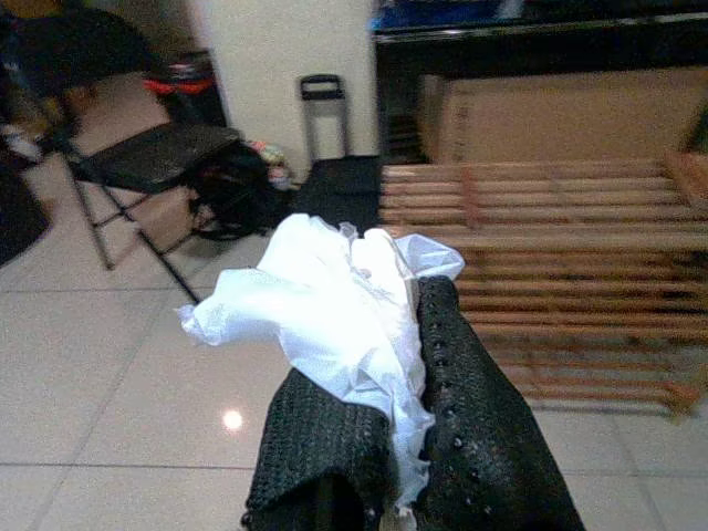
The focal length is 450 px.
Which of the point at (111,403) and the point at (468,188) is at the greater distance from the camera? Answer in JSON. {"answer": "point at (111,403)"}
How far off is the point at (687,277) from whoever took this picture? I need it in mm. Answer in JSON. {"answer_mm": 852}
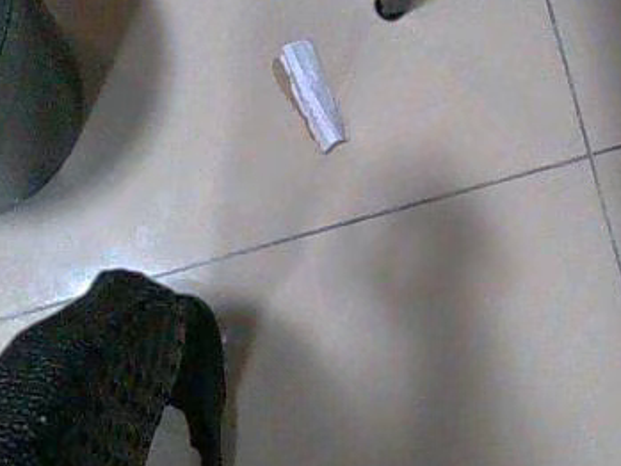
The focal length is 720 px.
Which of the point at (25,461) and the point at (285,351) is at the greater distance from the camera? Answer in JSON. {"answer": "point at (285,351)"}
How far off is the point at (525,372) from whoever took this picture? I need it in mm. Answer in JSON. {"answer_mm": 609}
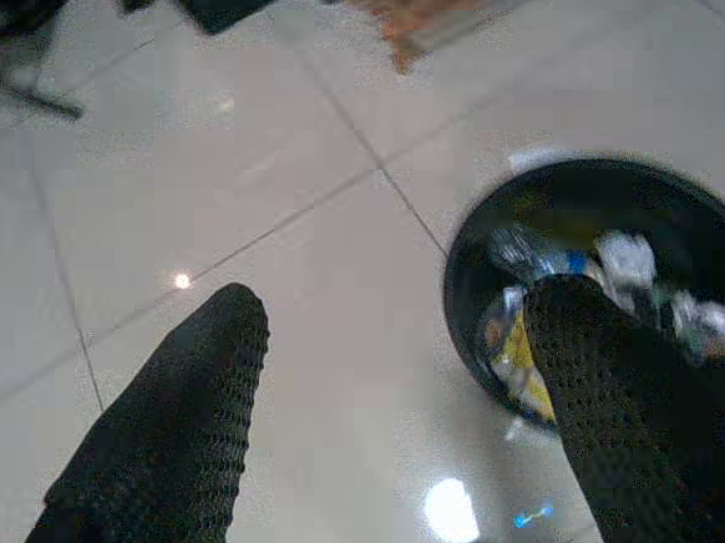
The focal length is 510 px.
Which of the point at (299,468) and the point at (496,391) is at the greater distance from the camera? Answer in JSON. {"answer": "point at (299,468)"}
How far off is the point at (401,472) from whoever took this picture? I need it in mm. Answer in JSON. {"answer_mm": 637}
